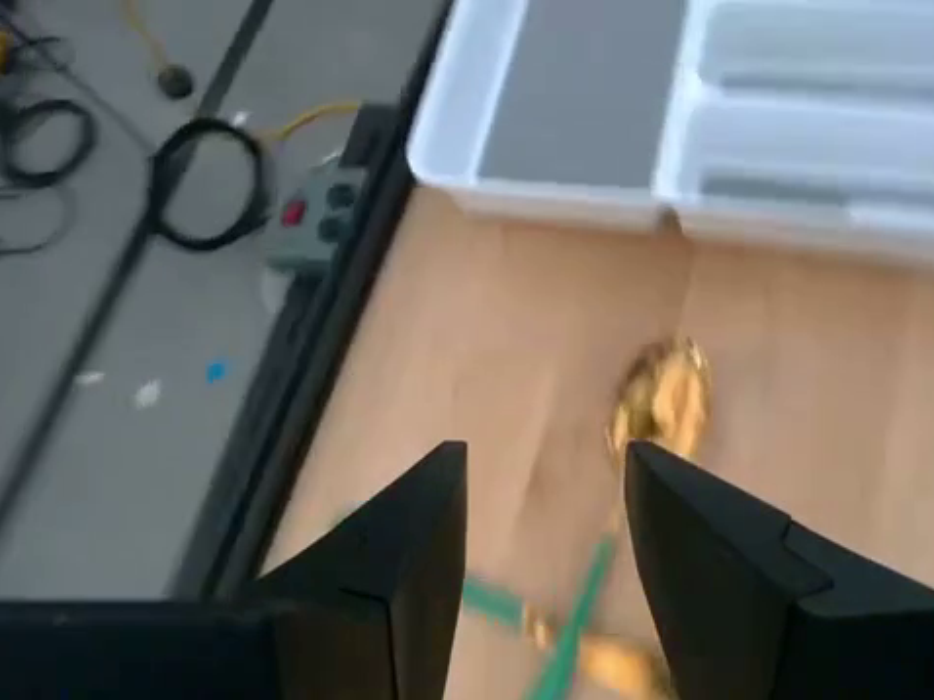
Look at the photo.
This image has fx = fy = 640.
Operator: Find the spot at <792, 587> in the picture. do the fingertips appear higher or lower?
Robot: higher
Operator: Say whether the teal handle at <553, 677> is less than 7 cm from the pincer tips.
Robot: no
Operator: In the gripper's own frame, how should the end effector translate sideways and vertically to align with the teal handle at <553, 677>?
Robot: right by 1.2 cm; down by 15.5 cm
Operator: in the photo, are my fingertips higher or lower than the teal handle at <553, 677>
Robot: higher
